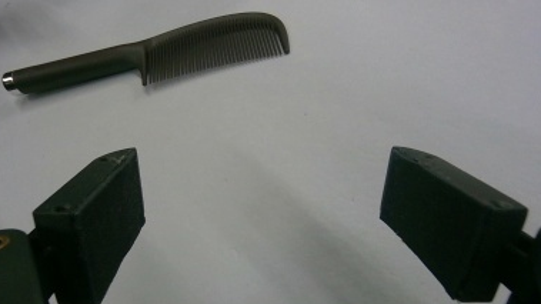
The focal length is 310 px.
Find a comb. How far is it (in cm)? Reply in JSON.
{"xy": [241, 37], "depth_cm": 22.4}
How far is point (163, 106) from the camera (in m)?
0.213
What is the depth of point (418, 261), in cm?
12.8
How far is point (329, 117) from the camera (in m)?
0.177
